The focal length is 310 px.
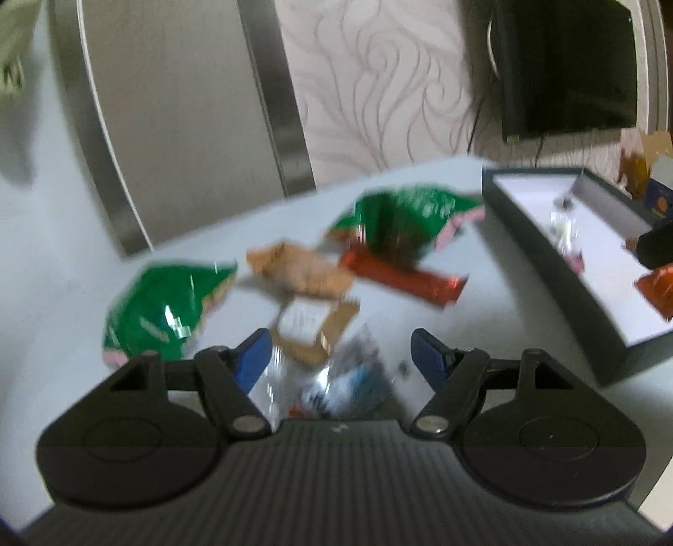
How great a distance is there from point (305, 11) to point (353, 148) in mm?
296

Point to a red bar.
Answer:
(403, 279)

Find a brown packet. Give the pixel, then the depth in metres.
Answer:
[313,331], 0.201 metres

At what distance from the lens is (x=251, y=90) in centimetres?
44.0

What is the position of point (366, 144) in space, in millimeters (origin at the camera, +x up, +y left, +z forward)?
(234, -53, 603)

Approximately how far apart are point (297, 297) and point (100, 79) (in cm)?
49.5

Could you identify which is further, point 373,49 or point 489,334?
point 373,49

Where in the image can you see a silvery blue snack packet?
(336, 385)

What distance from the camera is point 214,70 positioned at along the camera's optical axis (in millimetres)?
403

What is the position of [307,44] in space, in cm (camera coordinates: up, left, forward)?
(39.2, 6.0, 46.8)

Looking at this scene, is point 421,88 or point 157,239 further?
point 421,88

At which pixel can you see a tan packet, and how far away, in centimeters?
[294,269], 25.6 centimeters

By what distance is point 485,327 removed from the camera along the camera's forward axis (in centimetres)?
20.7

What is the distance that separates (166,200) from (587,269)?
60.2 centimetres

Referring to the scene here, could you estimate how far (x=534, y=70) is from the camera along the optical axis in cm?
52.6

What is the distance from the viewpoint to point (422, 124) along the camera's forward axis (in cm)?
61.5

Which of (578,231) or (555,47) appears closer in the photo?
(578,231)

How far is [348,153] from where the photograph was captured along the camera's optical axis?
0.602m

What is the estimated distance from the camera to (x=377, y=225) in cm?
28.4

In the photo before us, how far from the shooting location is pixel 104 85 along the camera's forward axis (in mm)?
342

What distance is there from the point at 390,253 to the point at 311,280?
77 millimetres
